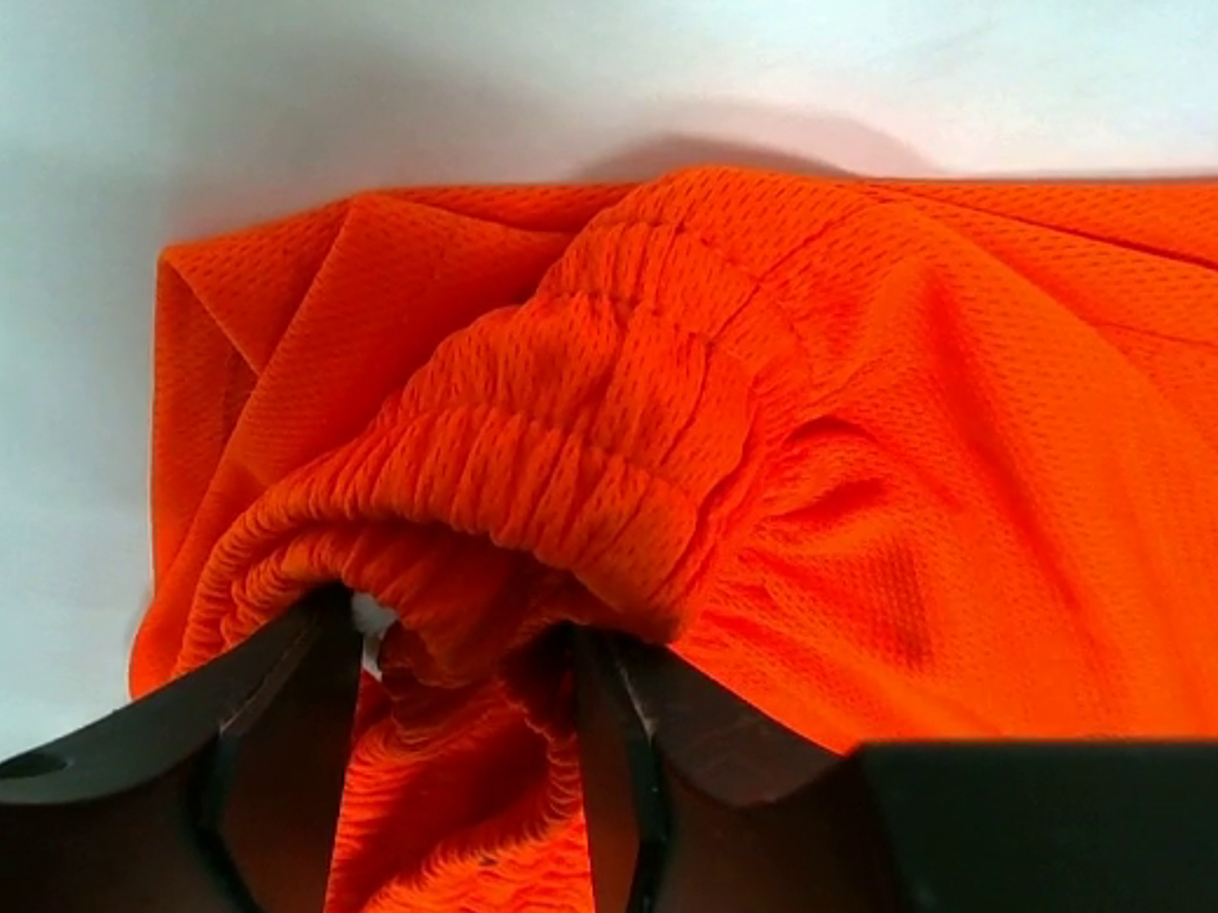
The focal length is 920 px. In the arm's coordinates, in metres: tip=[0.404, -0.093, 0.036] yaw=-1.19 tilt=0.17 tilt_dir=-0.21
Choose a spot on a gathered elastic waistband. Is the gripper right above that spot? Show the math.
Gathered elastic waistband: pixel (560, 438)
Where the gripper would land: (462, 596)
Error right in the picture ≈ 0.015 m
Error up in the picture ≈ 0.035 m
Picture right, in the arm's axes = (cos(yaw), sin(yaw)) = (cos(-1.19), sin(-1.19)) = (0.372, -0.928)
Picture up, in the arm's axes = (-sin(yaw), cos(yaw)) = (0.928, 0.372)
Move = error right · picture right + error up · picture up = 0.015 · (0.372, -0.928) + 0.035 · (0.928, 0.372) = (0.038, -0.001) m
Goal = tip + move = (0.404, -0.093) + (0.038, -0.001) = (0.442, -0.094) m
Distance to move = √(0.038² + (-0.001)²) = 0.038 m
Lined up (within 0.02 m)? 0.038 ≥ 0.02, so no
